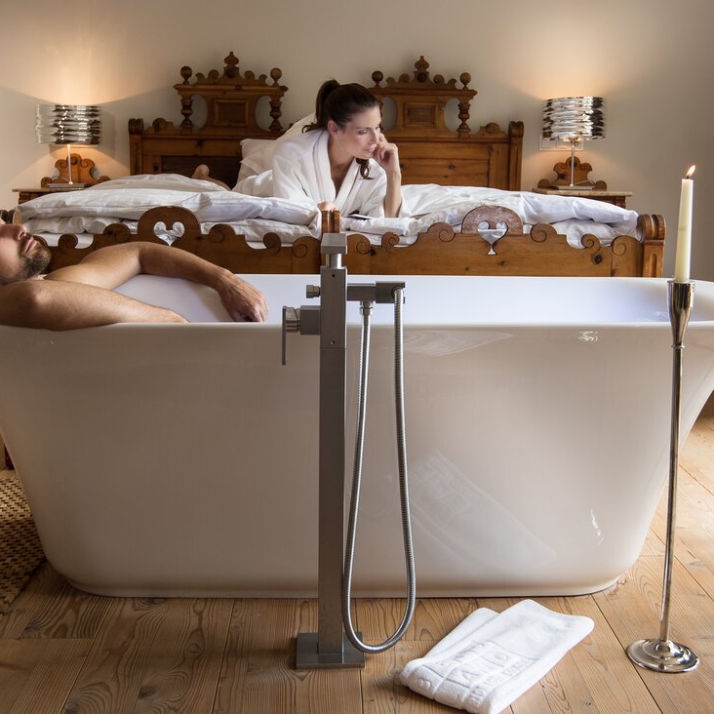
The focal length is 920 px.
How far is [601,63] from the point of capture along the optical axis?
4.65 m

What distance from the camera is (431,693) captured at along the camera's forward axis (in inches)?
58.4

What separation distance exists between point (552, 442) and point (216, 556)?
2.18ft

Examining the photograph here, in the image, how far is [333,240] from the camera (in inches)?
57.2

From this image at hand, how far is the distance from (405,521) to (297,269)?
137cm

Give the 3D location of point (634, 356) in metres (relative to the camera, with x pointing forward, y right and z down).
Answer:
(1.64, 0.49, 0.00)

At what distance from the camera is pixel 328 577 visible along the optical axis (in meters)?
1.54

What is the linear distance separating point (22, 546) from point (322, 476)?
900 mm

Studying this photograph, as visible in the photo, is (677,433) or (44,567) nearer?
(677,433)

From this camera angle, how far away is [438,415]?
1.67m

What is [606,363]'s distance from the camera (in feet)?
5.39

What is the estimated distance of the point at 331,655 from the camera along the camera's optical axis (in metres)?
1.58

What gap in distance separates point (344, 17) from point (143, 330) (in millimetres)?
3416

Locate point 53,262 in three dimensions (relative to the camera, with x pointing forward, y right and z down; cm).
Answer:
(274, -91, -28)

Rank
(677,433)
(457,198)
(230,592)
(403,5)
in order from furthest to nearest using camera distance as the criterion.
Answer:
1. (403,5)
2. (457,198)
3. (230,592)
4. (677,433)

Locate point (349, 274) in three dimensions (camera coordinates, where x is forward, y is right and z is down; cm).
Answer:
(254, -2, -23)

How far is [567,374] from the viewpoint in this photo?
1650mm

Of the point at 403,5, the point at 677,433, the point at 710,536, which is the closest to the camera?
the point at 677,433

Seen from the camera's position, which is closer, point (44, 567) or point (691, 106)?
point (44, 567)

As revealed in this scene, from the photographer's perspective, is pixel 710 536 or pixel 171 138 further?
pixel 171 138

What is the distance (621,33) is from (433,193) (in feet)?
6.35

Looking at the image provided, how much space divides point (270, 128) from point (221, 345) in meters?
3.23

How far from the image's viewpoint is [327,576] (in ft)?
5.04
